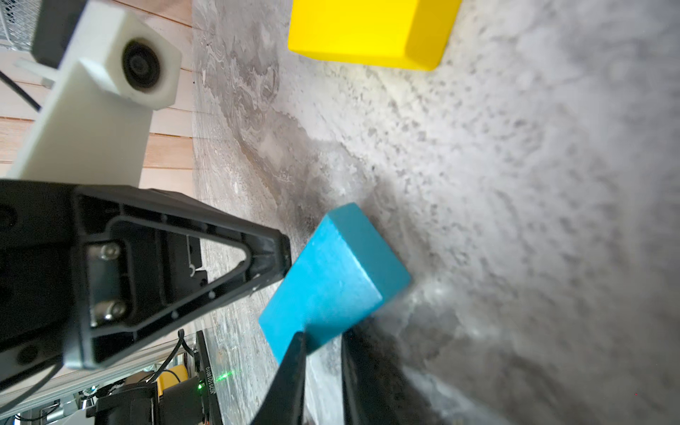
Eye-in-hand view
For a straight-on approach to the light blue block located at (348,273), shift the end effector 6 mm to the right and 40 mm up.
Along the tool axis, the yellow block located at (383,33) sits beyond the tool tip by 6 mm.
Seen from the camera, the light blue block located at (348,273) lies at a depth of 71 mm.
In the wrist camera view, aligning the jaws with the yellow block located at (383,33) takes a move of 13 mm to the right and 98 mm up.
